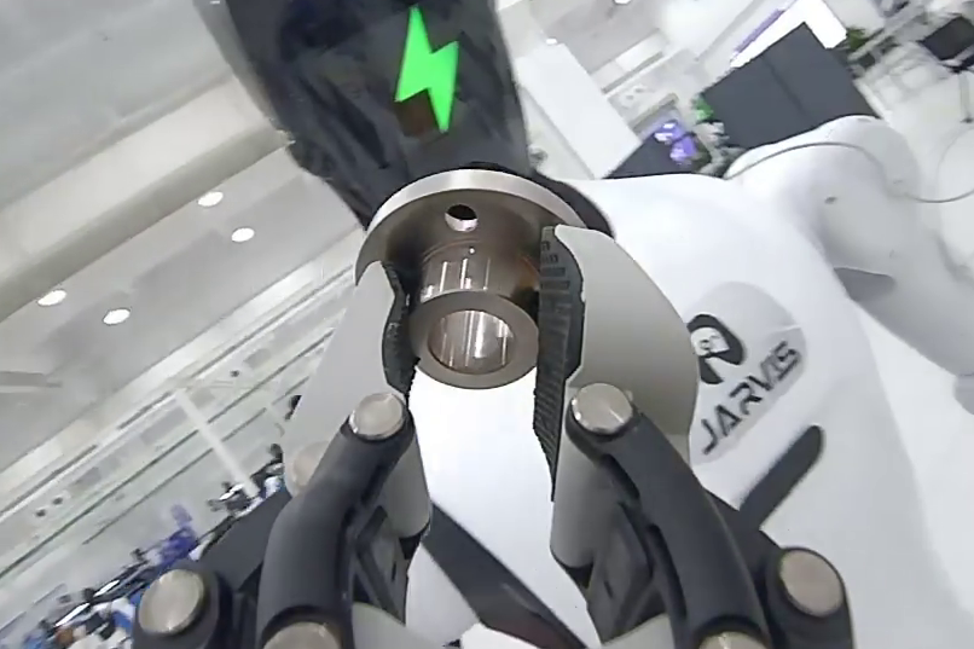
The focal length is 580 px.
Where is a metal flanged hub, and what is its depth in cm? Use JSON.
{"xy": [462, 233], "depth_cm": 13.3}
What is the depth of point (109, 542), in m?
5.707
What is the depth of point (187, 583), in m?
0.070
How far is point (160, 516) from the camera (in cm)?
581.6
